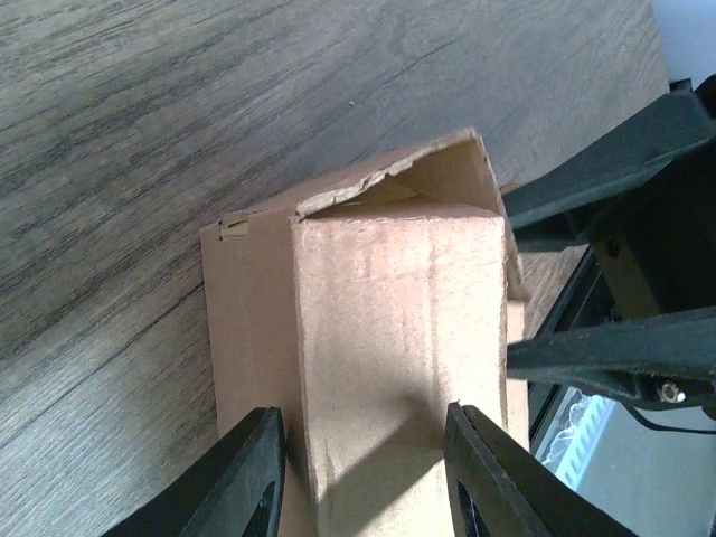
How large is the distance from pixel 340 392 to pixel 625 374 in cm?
10.6

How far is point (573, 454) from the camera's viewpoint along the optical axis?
33.7 cm

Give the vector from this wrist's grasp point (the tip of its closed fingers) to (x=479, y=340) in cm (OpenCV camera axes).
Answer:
(2.6, -1.9, 0.5)

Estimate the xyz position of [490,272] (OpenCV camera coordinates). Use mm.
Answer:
(29, 0, 100)

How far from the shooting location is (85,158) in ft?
0.454

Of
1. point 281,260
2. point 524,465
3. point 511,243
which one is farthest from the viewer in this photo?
point 511,243

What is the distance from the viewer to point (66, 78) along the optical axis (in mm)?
135

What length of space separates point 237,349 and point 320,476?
0.052m

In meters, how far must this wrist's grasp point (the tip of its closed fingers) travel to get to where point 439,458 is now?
0.018

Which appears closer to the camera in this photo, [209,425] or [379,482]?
[379,482]

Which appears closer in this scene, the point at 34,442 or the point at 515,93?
the point at 34,442

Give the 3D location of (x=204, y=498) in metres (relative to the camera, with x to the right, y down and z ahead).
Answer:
(-0.021, 0.030, 0.057)

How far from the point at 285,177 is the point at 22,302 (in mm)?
100

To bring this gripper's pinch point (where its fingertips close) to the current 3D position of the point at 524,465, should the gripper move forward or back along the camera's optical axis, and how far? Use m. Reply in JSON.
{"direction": "back", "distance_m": 0.031}

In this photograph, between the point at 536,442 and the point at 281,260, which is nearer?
the point at 281,260

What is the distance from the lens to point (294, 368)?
8.5cm

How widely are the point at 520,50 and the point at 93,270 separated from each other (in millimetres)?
286

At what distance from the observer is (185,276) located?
158 mm

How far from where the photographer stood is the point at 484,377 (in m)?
0.101

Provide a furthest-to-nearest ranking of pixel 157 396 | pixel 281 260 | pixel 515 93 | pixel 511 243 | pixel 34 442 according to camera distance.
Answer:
1. pixel 515 93
2. pixel 157 396
3. pixel 34 442
4. pixel 511 243
5. pixel 281 260

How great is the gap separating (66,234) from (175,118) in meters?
0.054

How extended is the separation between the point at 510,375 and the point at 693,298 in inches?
3.05

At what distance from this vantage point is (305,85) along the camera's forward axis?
189 mm

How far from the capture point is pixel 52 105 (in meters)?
0.133

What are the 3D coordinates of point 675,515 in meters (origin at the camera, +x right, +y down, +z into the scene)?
(0.354, 0.275, 0.492)

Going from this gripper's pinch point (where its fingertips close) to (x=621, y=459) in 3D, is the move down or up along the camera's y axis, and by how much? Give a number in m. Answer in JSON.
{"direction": "down", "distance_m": 0.137}

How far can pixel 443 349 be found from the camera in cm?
9.5
